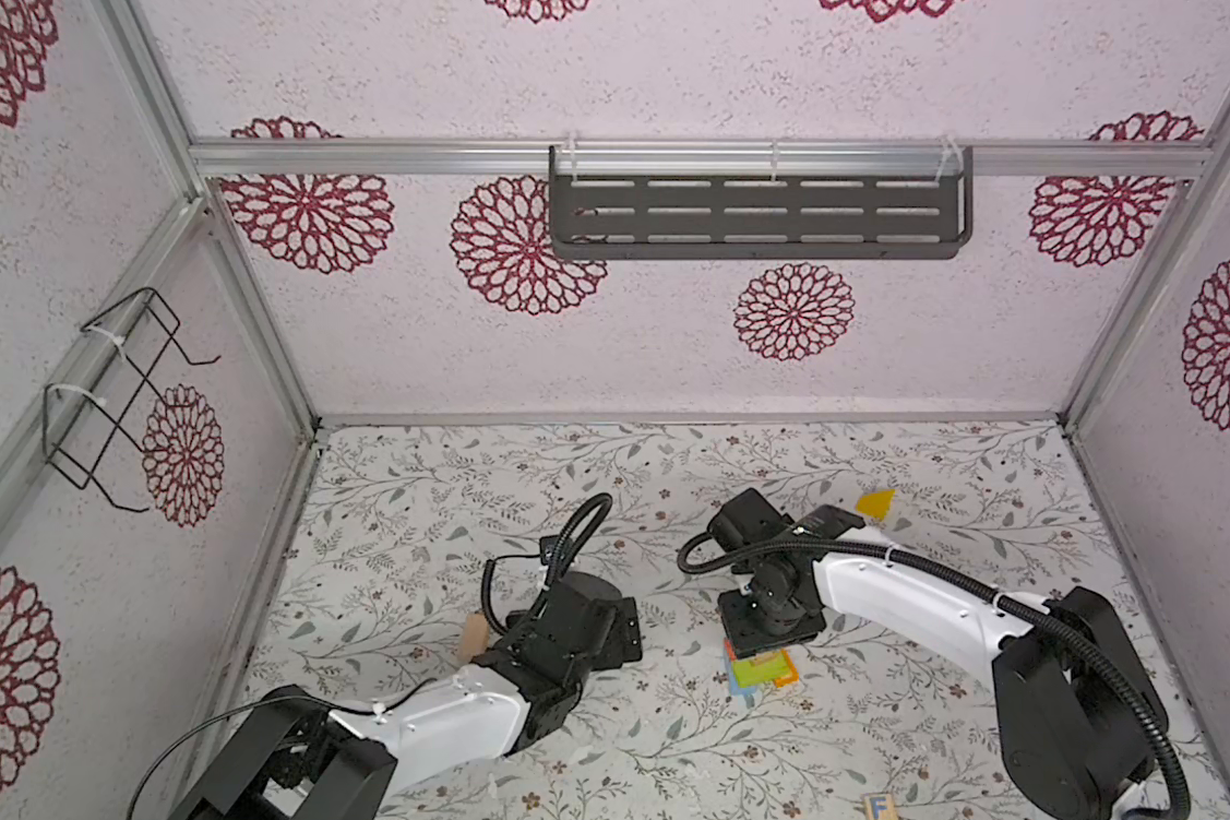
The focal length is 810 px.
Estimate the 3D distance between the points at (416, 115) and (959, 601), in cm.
79.0
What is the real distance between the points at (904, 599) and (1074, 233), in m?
0.72
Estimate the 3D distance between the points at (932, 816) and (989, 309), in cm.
68.7
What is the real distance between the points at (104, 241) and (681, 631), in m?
0.76
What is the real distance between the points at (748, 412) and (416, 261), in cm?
53.7
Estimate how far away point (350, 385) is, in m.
1.24
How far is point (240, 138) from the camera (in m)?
0.94
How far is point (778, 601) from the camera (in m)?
0.71
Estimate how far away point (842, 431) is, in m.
1.23
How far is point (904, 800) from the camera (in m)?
0.88
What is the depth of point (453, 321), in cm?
114.6
